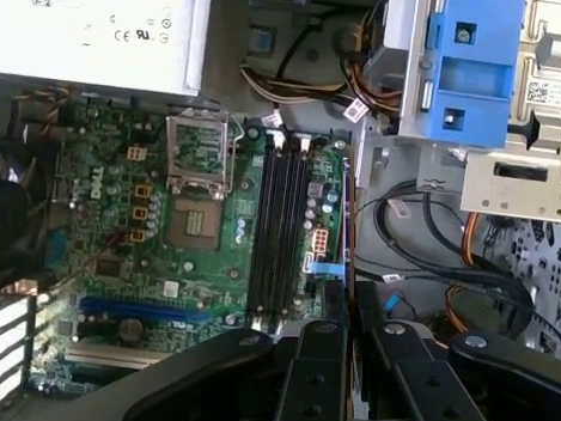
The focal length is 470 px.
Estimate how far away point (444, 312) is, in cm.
39.5
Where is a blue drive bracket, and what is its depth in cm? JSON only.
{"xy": [474, 36], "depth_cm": 23.5}
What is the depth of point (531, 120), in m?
0.246
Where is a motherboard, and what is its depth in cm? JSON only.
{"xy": [200, 230], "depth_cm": 39.0}
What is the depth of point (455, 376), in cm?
9.2
